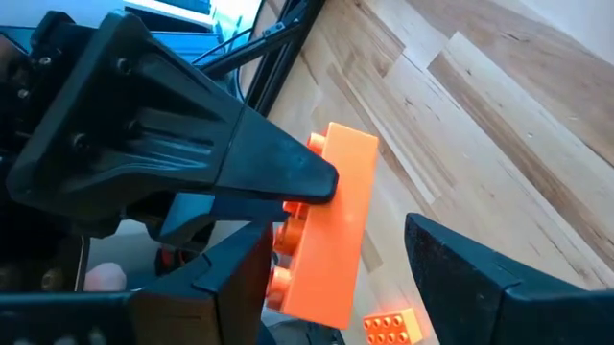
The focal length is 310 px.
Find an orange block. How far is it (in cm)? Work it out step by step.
Location: (310, 291)
Edges: (289, 217), (363, 230)
Size in the image = sqrt((363 - 289)**2 + (230 - 217)**2) = 75 px
Actual size ~ 2.3 cm
Depth = focal length * actual size / size in the image = 310 * 2.3 / 75 = 9.5 cm
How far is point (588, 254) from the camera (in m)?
0.218
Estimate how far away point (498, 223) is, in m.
0.266
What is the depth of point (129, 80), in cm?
9.7
